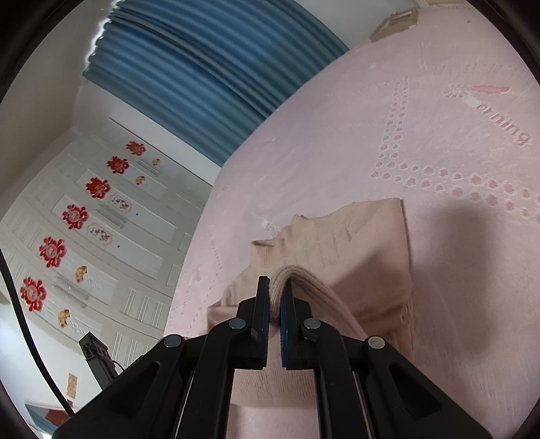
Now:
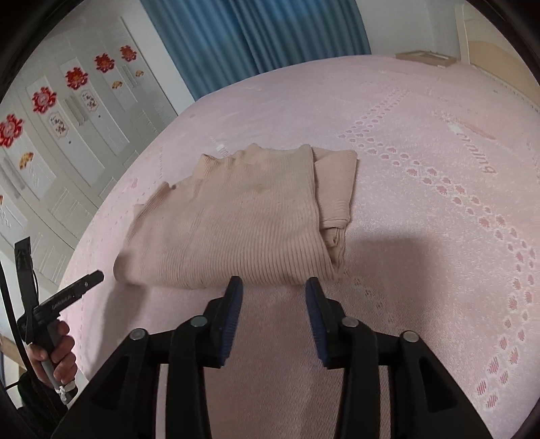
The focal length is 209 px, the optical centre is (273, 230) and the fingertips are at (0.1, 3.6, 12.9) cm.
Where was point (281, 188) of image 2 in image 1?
[341, 269]
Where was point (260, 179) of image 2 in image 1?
[315, 261]
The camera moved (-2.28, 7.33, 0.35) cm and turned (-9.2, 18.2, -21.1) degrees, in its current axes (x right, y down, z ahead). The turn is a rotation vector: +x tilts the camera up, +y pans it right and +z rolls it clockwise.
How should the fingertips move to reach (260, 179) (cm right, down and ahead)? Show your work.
In image 1: (315, 261)
Lens distortion: small
Without the rotation = (315, 261) rotated by (9.2, -18.2, 21.1) degrees = (242, 228)
Parallax in y = 228 - 179 = 49 px
Pixels from centre = 228 - 230 = -2 px
Depth = (focal length × move down - pixels from centre × move ahead) / parallax = (209 × 7.33 - (-2) × 0.35) / 49 = (1531.97 - (-0.7)) / 49 = 1532.67 / 49 = 31.3 cm
Right of the camera ≈ -2.1 cm
Down from the camera ≈ -7.8 cm
Offset = (right, down, depth) - fingertips = (-2.1, -7.8, 31.3) - (0.1, 3.6, 12.9) = (-2.2, -11.4, 18.4) cm
Between the fingers? no
